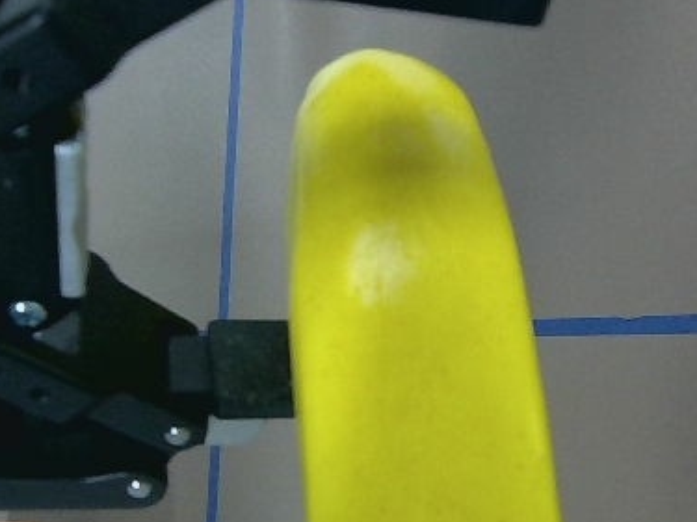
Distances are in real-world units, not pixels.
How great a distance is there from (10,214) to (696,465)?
0.379m

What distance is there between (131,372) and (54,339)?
2.0 cm

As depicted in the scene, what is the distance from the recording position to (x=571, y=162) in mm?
490

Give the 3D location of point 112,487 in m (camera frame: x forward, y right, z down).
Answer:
(0.185, -0.051, 0.049)

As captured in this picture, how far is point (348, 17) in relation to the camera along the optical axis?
0.608 metres

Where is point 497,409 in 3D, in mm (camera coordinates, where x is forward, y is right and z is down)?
(118, 21, 21)

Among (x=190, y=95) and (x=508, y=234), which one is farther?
(x=190, y=95)

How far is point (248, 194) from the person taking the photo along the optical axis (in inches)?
25.26

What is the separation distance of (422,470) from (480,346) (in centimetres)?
1.9

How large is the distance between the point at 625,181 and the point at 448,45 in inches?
6.04

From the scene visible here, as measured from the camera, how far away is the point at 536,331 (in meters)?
0.487

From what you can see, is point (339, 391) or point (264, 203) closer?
point (339, 391)

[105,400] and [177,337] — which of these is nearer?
[105,400]

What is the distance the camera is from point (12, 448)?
17.8cm

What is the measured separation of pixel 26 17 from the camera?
0.118 metres

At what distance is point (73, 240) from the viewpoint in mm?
149

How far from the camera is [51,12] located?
118mm

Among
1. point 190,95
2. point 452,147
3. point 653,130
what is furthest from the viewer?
point 190,95

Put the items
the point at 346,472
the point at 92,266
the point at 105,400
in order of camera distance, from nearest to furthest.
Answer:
the point at 346,472
the point at 105,400
the point at 92,266

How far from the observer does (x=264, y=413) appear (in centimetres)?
19.5

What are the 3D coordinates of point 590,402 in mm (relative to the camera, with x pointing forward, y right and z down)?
(461, 132, 77)

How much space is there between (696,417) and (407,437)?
1.169ft

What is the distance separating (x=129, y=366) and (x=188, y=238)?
49.6cm
